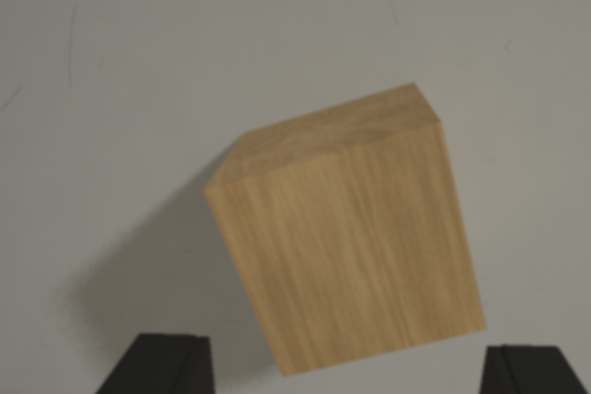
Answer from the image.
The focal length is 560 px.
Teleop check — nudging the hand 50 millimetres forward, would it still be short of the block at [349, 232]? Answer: No
